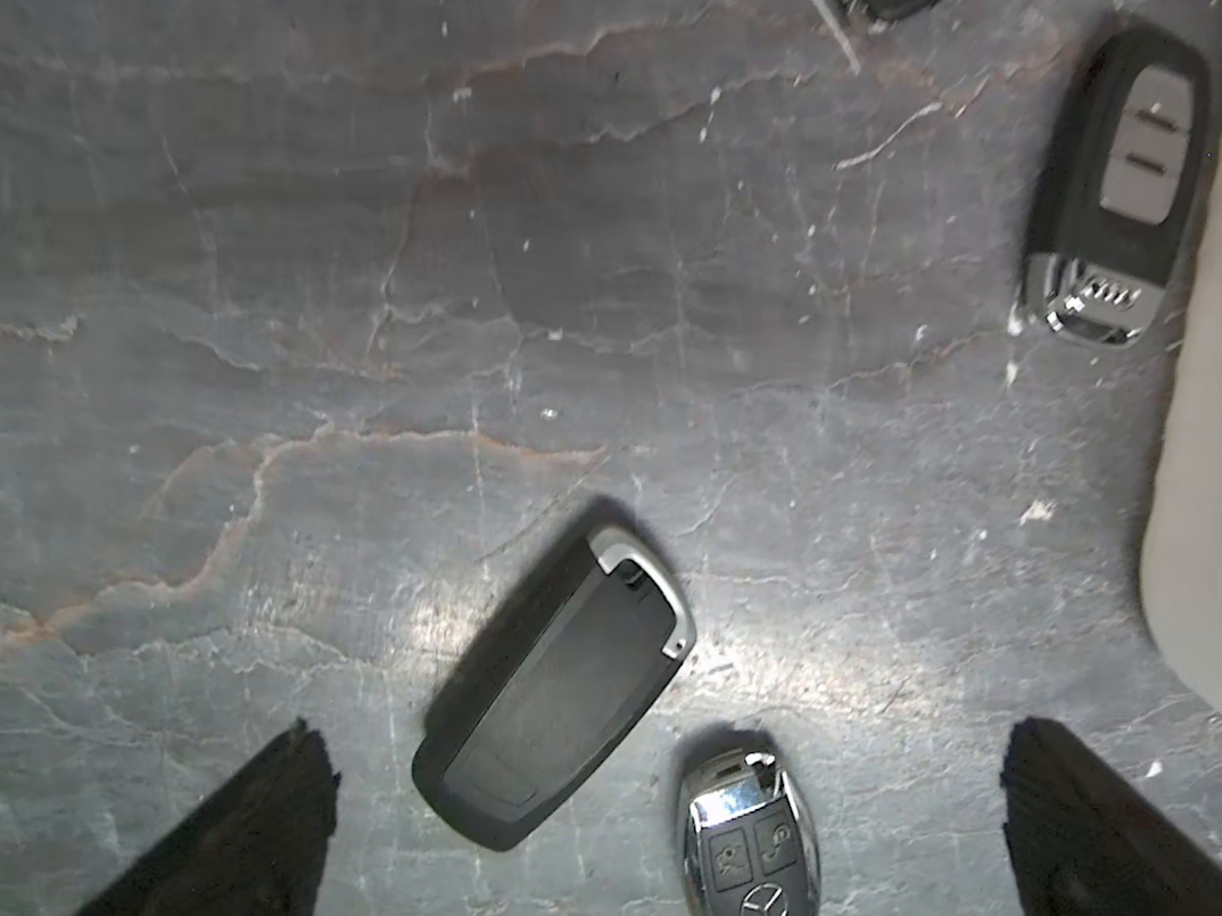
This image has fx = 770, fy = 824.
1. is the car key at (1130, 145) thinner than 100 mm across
Yes
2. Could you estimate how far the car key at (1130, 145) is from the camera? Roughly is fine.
Estimated at 20 cm.
